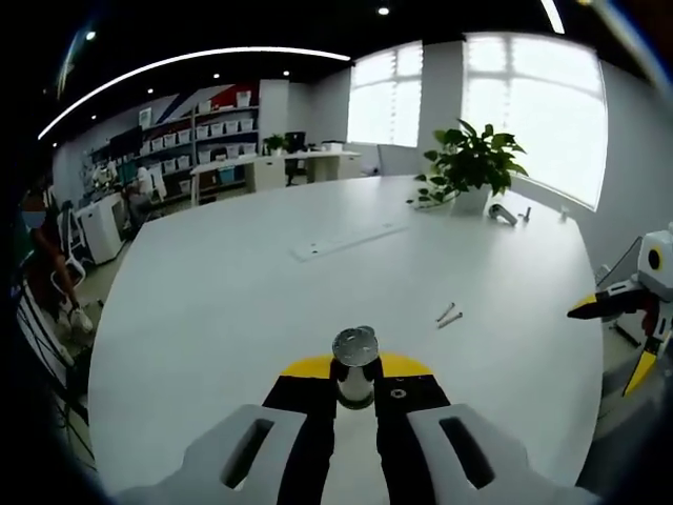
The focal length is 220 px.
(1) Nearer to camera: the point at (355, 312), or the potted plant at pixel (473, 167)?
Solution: the point at (355, 312)
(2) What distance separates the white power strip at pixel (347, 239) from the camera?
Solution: 49.8 cm
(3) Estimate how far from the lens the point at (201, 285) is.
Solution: 32.4 cm
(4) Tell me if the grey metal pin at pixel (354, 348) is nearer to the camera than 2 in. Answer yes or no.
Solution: no
